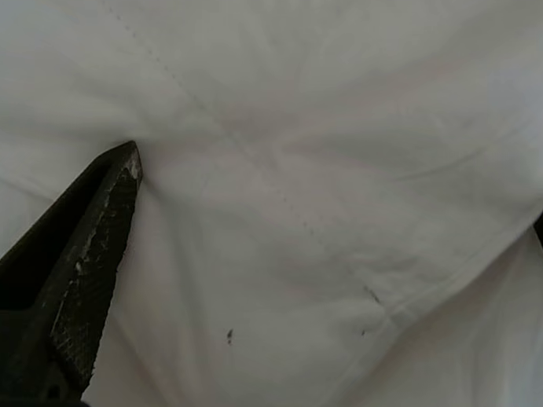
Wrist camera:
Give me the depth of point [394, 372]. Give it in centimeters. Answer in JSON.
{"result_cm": 12.4}
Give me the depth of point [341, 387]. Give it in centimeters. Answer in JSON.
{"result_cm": 12.0}
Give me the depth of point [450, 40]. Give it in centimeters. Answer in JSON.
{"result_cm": 11.1}
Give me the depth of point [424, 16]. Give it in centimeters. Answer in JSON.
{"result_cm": 11.1}
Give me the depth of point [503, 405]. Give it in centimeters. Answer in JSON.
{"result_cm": 12.5}
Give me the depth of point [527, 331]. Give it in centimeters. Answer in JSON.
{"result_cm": 12.3}
